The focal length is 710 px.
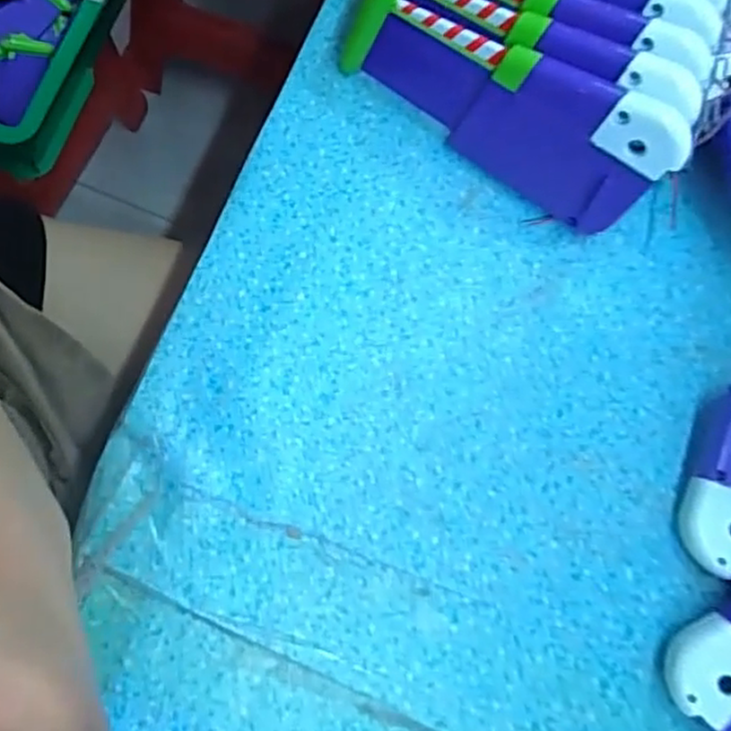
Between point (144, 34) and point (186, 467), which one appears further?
point (144, 34)

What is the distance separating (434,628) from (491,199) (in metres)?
0.147

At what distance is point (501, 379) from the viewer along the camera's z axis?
0.850 feet

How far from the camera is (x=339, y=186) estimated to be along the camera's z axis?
262 millimetres

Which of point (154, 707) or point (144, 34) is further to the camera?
point (144, 34)

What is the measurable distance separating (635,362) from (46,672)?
211mm

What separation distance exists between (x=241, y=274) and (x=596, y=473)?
0.135 meters

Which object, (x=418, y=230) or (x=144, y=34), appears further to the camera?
(x=144, y=34)

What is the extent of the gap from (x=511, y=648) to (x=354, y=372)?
9.4cm

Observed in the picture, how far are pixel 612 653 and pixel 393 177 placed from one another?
6.62 inches

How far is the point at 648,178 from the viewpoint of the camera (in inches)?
9.57

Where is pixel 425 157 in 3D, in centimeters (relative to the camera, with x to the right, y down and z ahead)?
(2.3, -8.2, 27.1)

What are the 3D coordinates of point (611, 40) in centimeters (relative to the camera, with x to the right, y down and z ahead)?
(8.1, -11.0, 23.8)

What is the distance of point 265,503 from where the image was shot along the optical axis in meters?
0.237

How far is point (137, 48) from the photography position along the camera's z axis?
0.971 m

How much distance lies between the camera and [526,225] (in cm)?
27.1

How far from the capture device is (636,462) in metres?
0.262

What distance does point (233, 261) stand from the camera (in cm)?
25.0

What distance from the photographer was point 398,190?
0.266 metres

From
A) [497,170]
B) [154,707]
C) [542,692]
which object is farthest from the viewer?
[497,170]

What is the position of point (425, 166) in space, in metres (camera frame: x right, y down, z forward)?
(0.022, -0.078, 0.270)

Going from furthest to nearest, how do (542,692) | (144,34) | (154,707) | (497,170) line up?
(144,34) > (497,170) > (542,692) > (154,707)

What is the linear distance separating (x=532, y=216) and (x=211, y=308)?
0.408 ft
